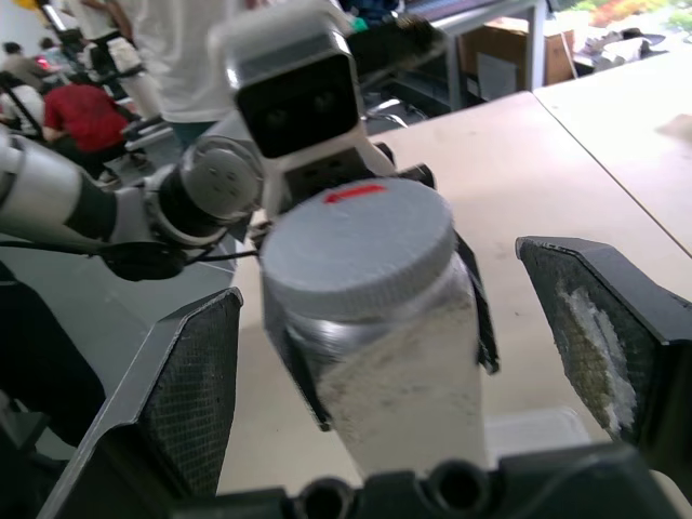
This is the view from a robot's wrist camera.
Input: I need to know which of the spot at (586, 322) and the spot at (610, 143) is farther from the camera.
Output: The farther one is the spot at (610, 143).
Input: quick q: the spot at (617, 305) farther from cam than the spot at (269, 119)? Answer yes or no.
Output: no
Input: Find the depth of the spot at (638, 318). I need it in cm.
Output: Roughly 6.1 cm.
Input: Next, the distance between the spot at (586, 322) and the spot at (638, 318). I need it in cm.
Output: My estimate is 1.3 cm.
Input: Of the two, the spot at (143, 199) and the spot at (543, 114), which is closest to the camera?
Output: The closer one is the spot at (143, 199).
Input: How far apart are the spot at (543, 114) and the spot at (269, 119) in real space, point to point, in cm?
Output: About 57.4 cm apart.
